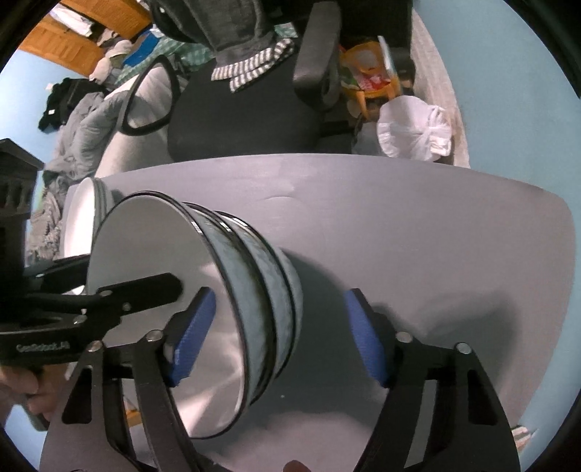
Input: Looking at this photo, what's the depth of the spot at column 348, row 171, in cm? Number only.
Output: 14.1
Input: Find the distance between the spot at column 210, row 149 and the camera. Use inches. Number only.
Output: 18.4
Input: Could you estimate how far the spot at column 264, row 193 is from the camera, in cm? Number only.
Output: 16.4
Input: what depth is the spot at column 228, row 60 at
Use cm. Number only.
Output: 45.1
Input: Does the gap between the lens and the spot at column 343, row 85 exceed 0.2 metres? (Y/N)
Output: Y
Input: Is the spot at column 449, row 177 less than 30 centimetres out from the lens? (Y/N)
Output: Y
